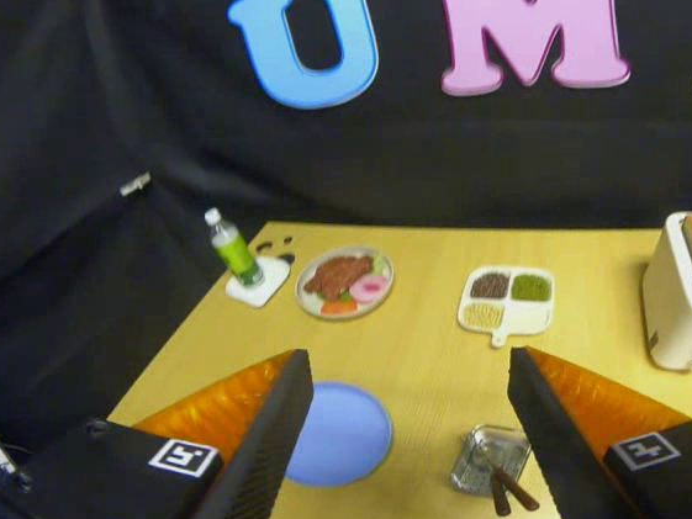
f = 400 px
Query: I need to know which is nearer the camera, the blue plate @ (341, 433) or the white coaster @ (264, 290).
Result: The blue plate.
Query: I need to know which is nearer the camera, the white divided tray @ (507, 303) or the point at (209, 132).
Result: The white divided tray @ (507, 303).
Query: I need to know which is nearer the camera, the wooden table @ (427, 361) or the point at (241, 110).
Result: The wooden table @ (427, 361).
Query: I need to know which is nearer the camera, the point at (529, 175) or the point at (130, 106).
Result: The point at (529, 175).
Query: I need to know which is nearer the camera, the point at (338, 501) or the point at (497, 300).
Result: The point at (338, 501).
Query: Distance between the white divided tray @ (507, 303) and the blue plate @ (341, 433) please
(in m)
Result: 0.363 meters.
Query: Straight-line distance, the point at (241, 110) to the point at (209, 132)? (in m)
Result: 0.145 meters.
Query: What's the range from the camera to the point at (559, 355)? (in m)
Result: 0.540 meters.
